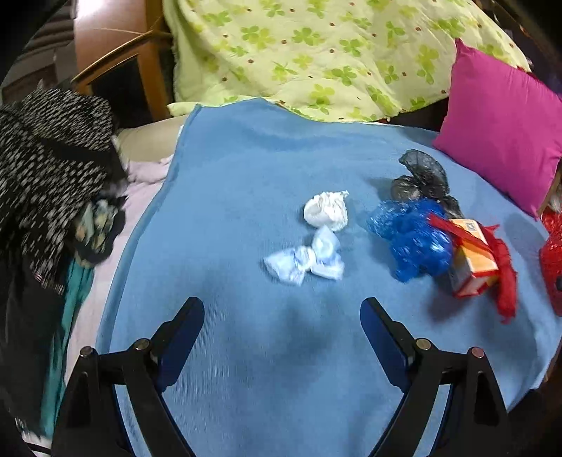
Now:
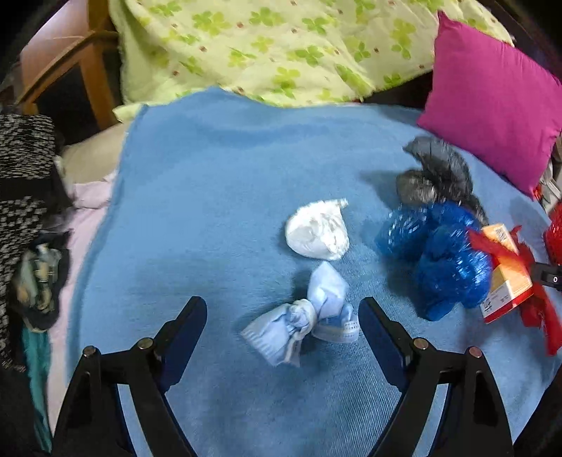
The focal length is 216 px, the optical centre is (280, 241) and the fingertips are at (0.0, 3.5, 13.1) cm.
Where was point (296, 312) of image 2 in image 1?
[302, 252]
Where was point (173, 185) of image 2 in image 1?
[218, 174]
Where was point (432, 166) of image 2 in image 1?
[418, 173]
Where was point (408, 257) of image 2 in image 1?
[390, 236]
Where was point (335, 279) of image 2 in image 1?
[330, 235]
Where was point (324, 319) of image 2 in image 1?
[320, 260]
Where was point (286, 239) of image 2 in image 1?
[304, 215]
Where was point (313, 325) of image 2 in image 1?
[312, 263]
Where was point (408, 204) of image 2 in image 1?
[396, 200]
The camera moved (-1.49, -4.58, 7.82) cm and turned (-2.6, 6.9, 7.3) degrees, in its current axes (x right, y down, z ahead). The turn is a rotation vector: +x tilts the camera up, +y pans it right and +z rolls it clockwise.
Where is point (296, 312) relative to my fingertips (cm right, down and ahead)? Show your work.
In image 1: (302, 252)
Lens distortion: small
Corrected for the turn = (302, 252) rotated by (2.6, -6.9, -7.3) degrees = (277, 241)
Disparity in y = 241 − 312 = -71 px
Pixels from centre = 241 − 241 = 0 px
Depth = (focal length × move down − pixels from centre × move ahead) / disparity = (216 × (-4.58) − 0 × 7.82) / (-71) = (-989.28 − 0) / (-71) = -989.28 / (-71) = 13.9 cm
Right of the camera ≈ 1.1 cm
Down from the camera ≈ 4.8 cm
Offset = (right, down, depth) − fingertips = (1.1, 4.8, 13.9) − (0.0, 3.5, 13.1) = (1.1, 1.3, 0.8) cm
Would the fingertips close on that exact spot? maybe
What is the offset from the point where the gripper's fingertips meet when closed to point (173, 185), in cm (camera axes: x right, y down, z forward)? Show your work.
In image 1: (218, 174)
Lens distortion: too large to triangulate
Depth by eye ≈ 27.9 cm
Right of the camera ≈ -15.6 cm
Down from the camera ≈ -8.1 cm
Offset = (right, down, depth) − fingertips = (-15.6, -8.1, 27.9) − (0.0, 3.5, 13.1) = (-15.6, -11.6, 14.8) cm
Would the fingertips close on that exact spot? no
